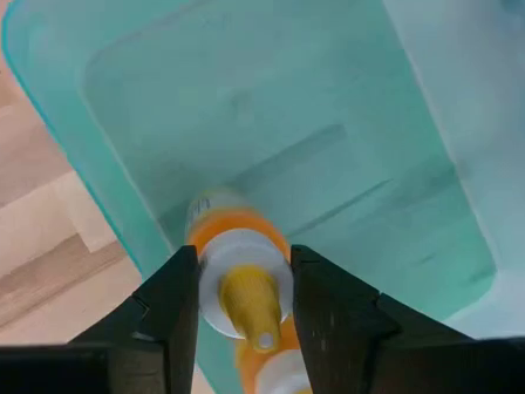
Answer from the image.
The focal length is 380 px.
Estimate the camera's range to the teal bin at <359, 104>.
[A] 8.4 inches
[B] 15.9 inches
A
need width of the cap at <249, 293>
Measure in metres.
0.014 metres
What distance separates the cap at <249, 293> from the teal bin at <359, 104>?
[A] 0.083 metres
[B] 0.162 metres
B
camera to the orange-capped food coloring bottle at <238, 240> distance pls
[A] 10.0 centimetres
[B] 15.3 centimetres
A
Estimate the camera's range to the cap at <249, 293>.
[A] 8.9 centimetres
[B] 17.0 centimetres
A
